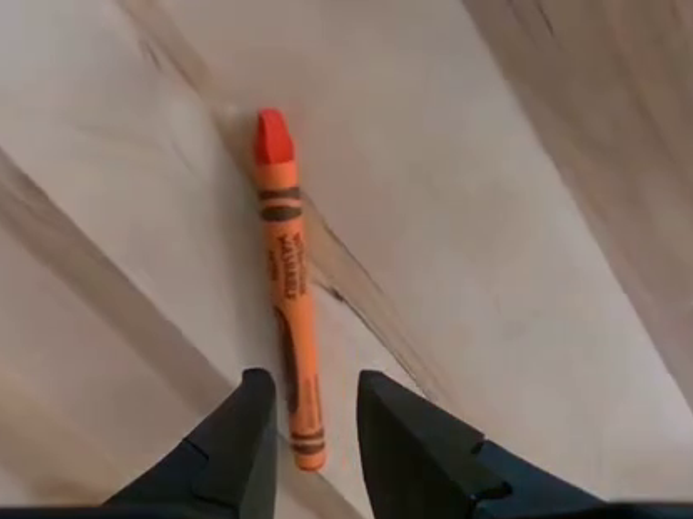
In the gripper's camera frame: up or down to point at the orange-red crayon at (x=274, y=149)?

Looks like up.

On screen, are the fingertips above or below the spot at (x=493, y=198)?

The fingertips appear below the spot at (x=493, y=198) in the picture.

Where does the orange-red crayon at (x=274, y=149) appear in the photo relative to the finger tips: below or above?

The orange-red crayon at (x=274, y=149) appears above the finger tips in the photo.

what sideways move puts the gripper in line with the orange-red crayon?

Roughly 1.0 centimetres left.

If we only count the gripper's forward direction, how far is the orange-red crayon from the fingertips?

About 1.5 centimetres, forward only.

